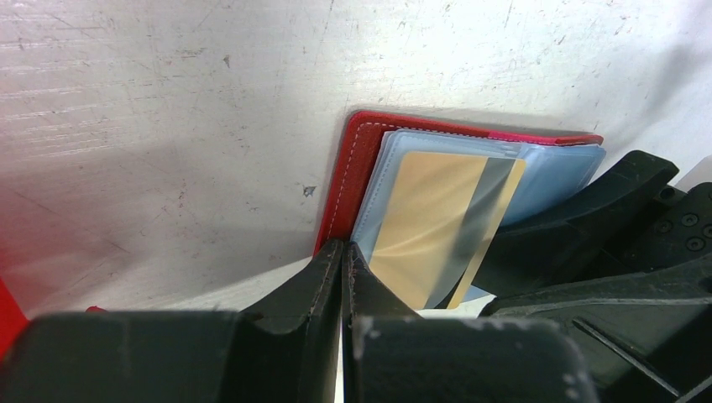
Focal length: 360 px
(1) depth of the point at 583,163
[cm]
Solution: Looks like 18.2 centimeters.
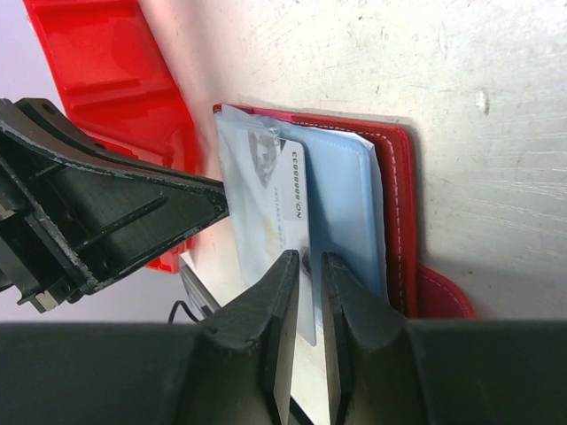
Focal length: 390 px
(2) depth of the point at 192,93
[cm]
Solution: Looks like 27.5 centimeters.
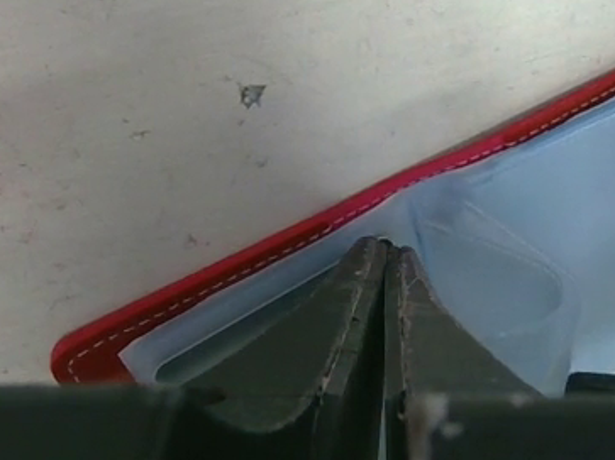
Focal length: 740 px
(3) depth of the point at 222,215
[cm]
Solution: Looks like 14.4 centimeters.
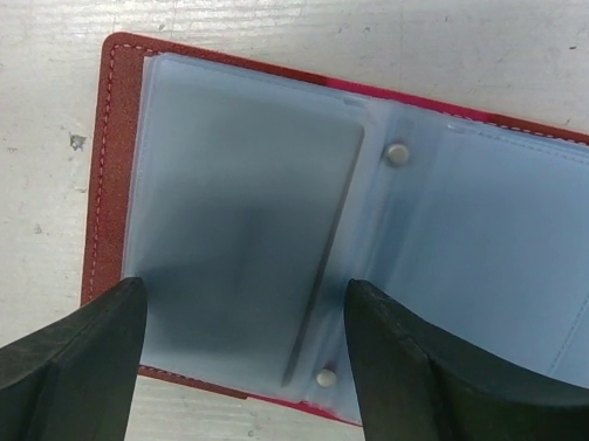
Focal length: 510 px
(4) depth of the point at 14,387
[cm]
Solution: Looks like 6.5 centimeters.
